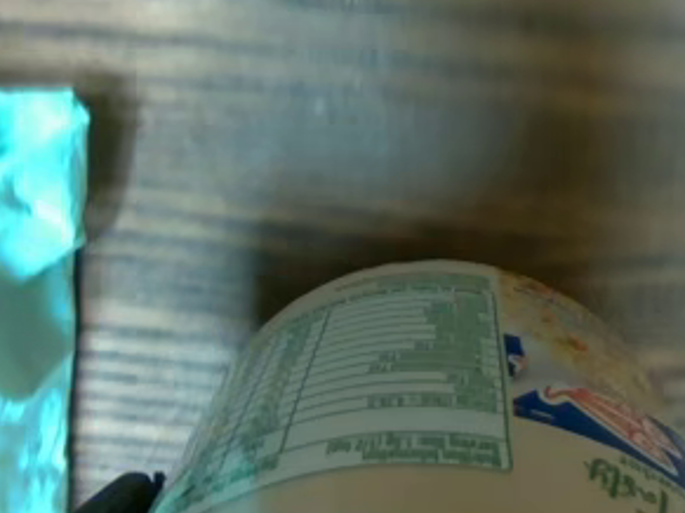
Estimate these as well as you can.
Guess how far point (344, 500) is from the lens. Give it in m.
Maybe 0.066 meters.
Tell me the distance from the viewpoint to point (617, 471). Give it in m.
0.070 meters from the camera.
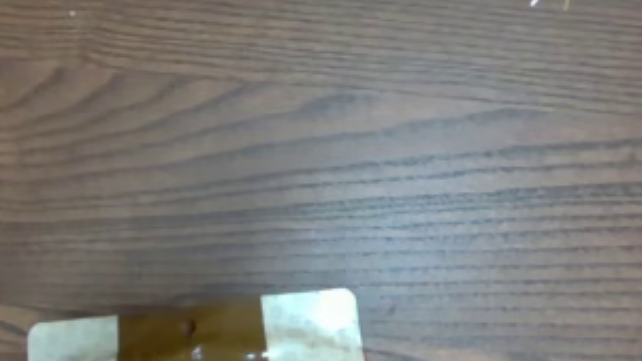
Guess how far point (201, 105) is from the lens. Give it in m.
Maybe 0.345 meters.
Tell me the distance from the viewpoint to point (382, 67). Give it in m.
0.356 meters from the camera.
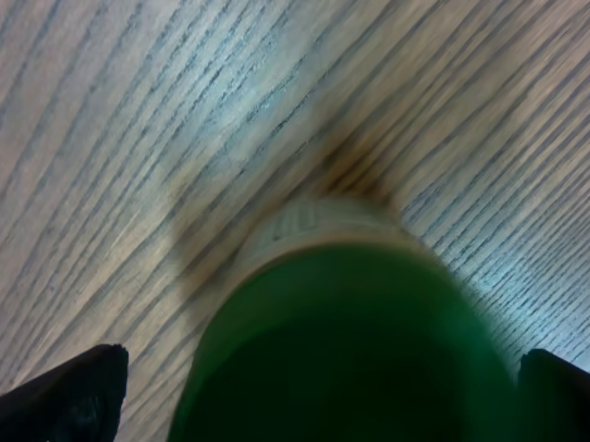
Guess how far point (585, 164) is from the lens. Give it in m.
Maybe 0.131 meters.
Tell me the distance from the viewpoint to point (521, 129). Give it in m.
0.130 meters from the camera.
